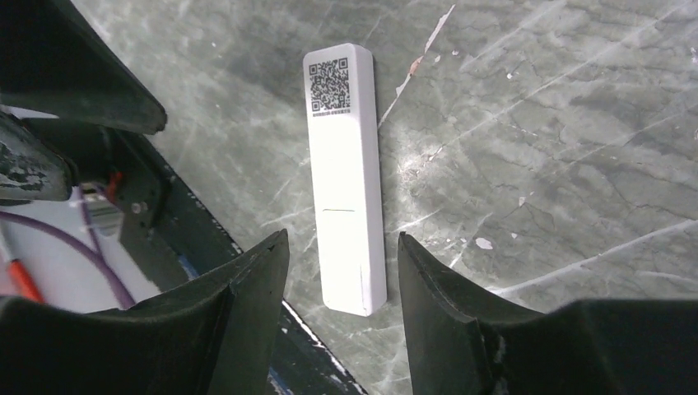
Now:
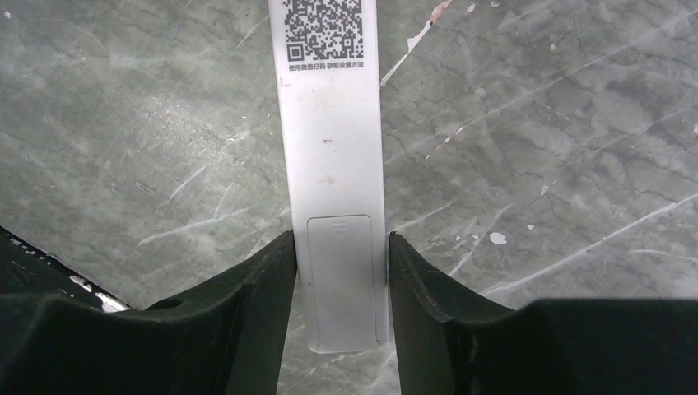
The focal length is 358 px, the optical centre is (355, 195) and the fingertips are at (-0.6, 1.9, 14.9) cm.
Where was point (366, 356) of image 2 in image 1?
[386, 333]
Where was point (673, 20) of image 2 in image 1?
[635, 31]
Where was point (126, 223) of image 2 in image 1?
[255, 213]
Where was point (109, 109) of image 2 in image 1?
[249, 148]
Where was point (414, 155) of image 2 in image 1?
[408, 171]
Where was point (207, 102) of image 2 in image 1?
[290, 141]
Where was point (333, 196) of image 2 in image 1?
[337, 196]
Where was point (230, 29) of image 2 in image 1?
[299, 97]
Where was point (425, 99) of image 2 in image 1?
[411, 129]
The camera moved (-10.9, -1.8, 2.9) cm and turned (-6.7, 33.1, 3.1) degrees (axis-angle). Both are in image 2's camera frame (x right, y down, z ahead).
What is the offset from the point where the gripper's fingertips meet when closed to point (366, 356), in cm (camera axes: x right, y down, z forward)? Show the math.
Match in image 1: (386, 333)
Lens distortion: small
With the camera's turn undone = (386, 333) rotated by (6.7, -33.1, -3.1) degrees = (174, 303)
Shift in x = 174 − 366 = -192 px
Pixels from centre = 174 − 355 = -181 px
Depth = (focal length × move right − pixels from centre × move ahead) ÷ shift = (358 × (-10.9) − (-181) × 2.9) ÷ (-192) = (-3902.2 − (-524.9)) ÷ (-192) = -3377.3 ÷ (-192) = 17.6 cm
Right of the camera = (x − centre x) × depth ÷ focal length = (366 − 355) × 17.6 ÷ 358 = 0.5 cm
Down from the camera = (y − centre y) × depth ÷ focal length = (356 − 195) × 17.6 ÷ 358 = 7.9 cm
Offset = (right, down, depth) − fingertips = (0.5, 7.9, 17.6) − (-0.6, 1.9, 14.9) = (1.1, 6.0, 2.7) cm
Would the fingertips close on that exact spot? no
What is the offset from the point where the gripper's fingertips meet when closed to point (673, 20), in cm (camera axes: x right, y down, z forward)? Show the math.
Match in image 1: (635, 31)
Lens distortion: small
With the camera's turn undone = (635, 31) rotated by (6.7, -33.1, -3.1) degrees = (384, 11)
Shift in x = 384 − 673 = -289 px
Pixels from centre = 384 − 355 = 29 px
Depth = (focal length × move right − pixels from centre × move ahead) ÷ shift = (358 × (-10.9) − 29 × 2.9) ÷ (-289) = (-3902.2 − 84.1) ÷ (-289) = -3986.3 ÷ (-289) = 13.8 cm
Right of the camera ≈ 12.4 cm
Down from the camera ≈ -6.8 cm
Offset = (right, down, depth) − fingertips = (12.4, -6.8, 13.8) − (-0.6, 1.9, 14.9) = (13.0, -8.7, -1.1) cm
Would the fingertips close on that exact spot? no
